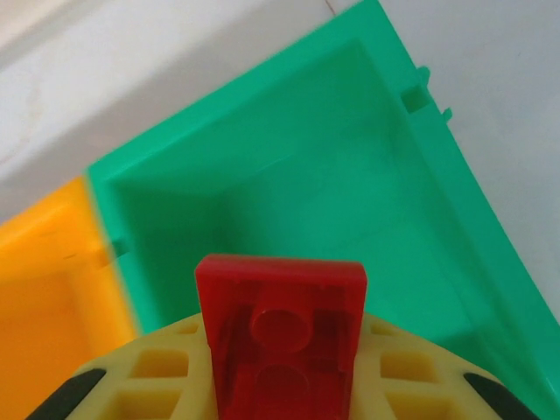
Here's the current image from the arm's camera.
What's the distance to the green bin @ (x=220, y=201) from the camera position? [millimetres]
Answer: 197 millimetres
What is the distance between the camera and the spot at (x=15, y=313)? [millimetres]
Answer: 190 millimetres
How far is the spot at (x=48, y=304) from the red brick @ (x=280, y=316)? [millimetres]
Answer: 204 millimetres
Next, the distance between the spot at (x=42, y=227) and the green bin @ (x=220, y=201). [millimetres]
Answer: 86 millimetres
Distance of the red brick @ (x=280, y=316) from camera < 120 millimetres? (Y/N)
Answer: Y
